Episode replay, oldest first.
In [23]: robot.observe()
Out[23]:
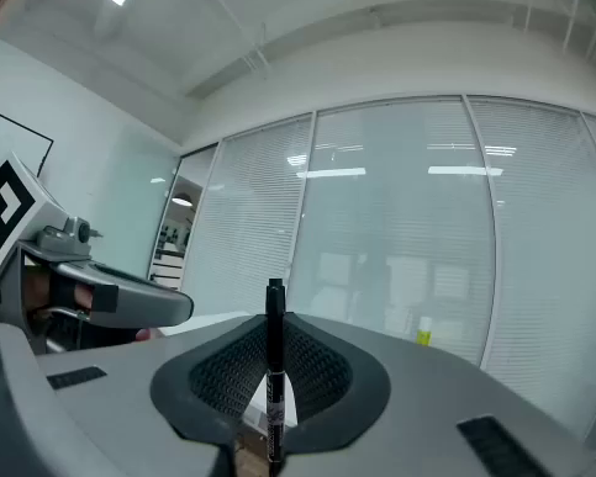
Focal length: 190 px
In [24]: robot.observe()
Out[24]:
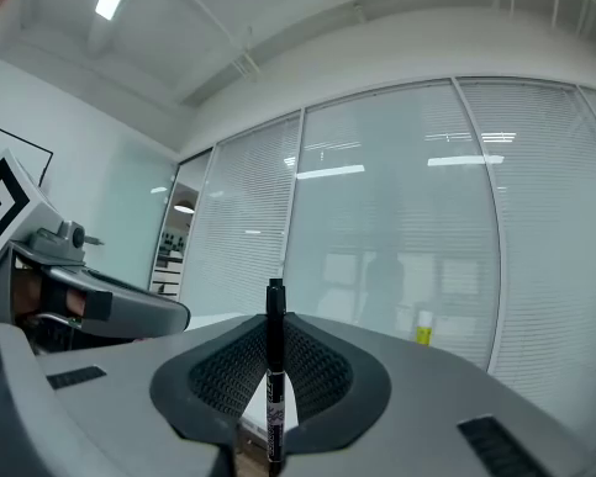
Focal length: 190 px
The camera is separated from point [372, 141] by 38.7in.
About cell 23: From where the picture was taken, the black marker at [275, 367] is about 4.1in away.
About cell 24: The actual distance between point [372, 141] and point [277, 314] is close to 45.8in.
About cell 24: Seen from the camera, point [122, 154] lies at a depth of 61.8in.
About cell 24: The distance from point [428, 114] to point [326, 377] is 52.2in.
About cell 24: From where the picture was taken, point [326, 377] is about 2.9in away.
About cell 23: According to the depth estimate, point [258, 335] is 3.8in from the camera.
